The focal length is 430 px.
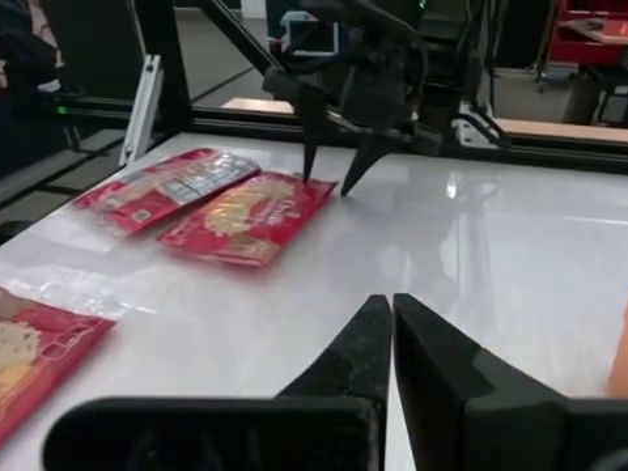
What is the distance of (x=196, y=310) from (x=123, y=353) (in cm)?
5.4

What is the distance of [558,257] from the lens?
353mm

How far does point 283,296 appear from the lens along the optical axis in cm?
32.4

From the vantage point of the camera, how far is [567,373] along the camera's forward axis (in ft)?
0.839

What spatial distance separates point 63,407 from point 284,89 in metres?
0.319

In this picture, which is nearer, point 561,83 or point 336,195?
point 336,195

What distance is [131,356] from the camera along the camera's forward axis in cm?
28.0

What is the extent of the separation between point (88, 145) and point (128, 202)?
2725mm

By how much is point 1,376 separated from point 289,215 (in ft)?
0.760

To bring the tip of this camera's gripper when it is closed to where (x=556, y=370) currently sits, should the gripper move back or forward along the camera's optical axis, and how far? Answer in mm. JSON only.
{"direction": "forward", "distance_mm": 150}

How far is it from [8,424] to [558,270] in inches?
15.29

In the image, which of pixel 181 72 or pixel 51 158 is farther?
pixel 51 158

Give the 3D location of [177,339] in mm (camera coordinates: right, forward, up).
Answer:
(-91, 291, -70)

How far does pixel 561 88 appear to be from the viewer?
3.325 metres

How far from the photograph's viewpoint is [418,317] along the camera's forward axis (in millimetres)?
88

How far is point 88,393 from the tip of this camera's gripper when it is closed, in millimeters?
225

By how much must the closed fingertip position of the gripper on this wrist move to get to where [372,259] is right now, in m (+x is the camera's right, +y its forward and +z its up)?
(0.031, 0.252, -0.002)

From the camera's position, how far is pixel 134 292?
1.083 ft

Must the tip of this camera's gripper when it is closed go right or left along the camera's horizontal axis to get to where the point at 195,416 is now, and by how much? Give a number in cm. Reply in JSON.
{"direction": "left", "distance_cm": 2.9}

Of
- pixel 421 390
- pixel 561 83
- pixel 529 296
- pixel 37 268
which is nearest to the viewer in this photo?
pixel 421 390

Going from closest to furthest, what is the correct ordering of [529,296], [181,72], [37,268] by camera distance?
[529,296] → [37,268] → [181,72]

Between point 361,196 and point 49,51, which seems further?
point 49,51

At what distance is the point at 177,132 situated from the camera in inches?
23.91

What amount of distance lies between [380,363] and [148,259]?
1.085ft

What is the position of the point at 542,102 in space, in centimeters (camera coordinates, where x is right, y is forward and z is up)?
(175.6, 311.0, 102.2)

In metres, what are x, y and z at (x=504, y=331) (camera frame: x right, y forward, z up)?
(0.135, 0.288, -0.068)

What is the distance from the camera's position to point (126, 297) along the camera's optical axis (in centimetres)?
32.5
